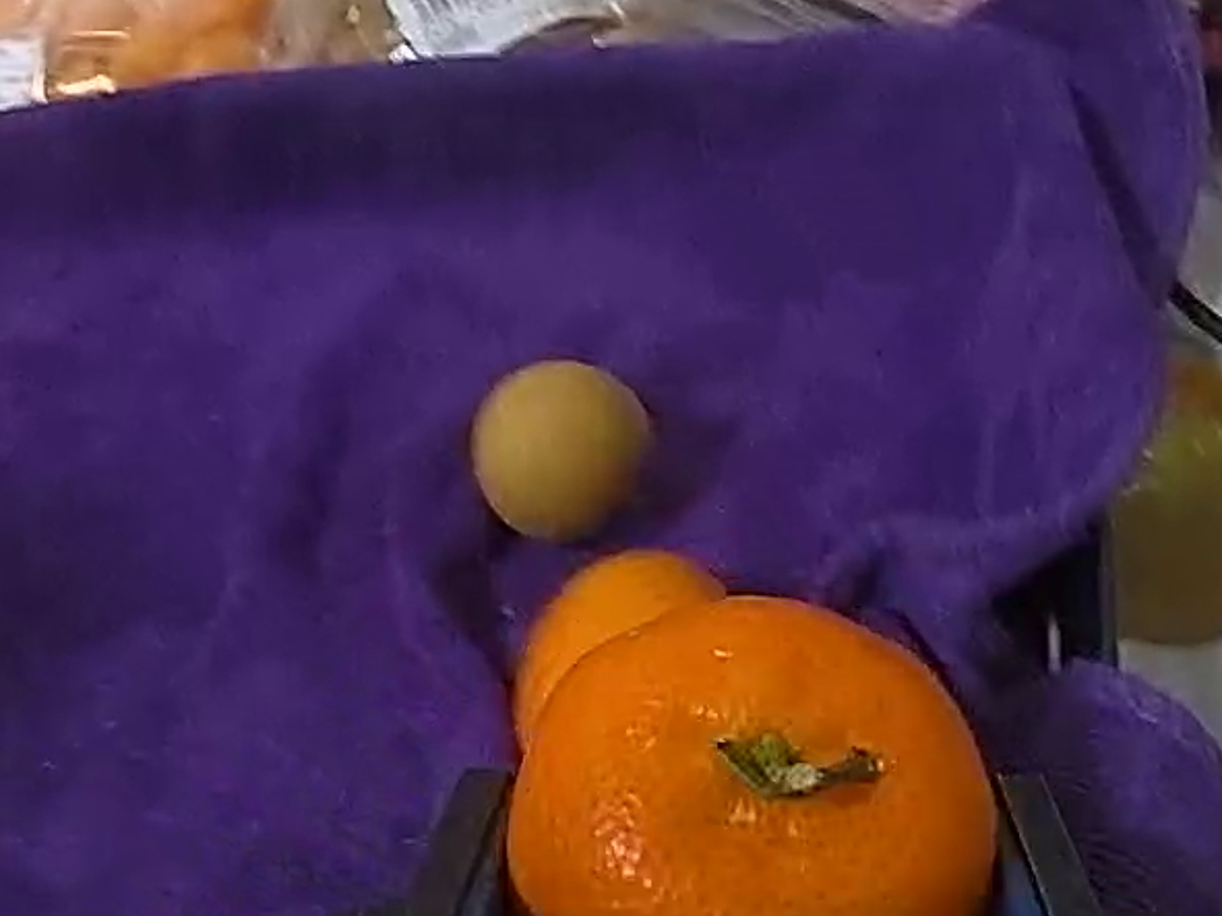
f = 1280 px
1. Could you tell me the width of the pale round fruit?
[a] 10.4 cm
[b] 2.6 cm
[c] 5.2 cm
[d] 1.3 cm
b
2. distance from camera to the stemmed mandarin?
[a] 4.5 cm
[b] 2.1 cm
[c] 9.6 cm
c
